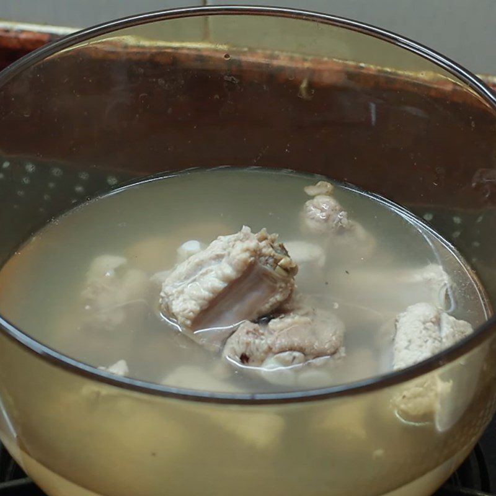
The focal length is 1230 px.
Q: what is distance of the piece of meat @ [229, 282] to the camera
A: 49.8 cm.
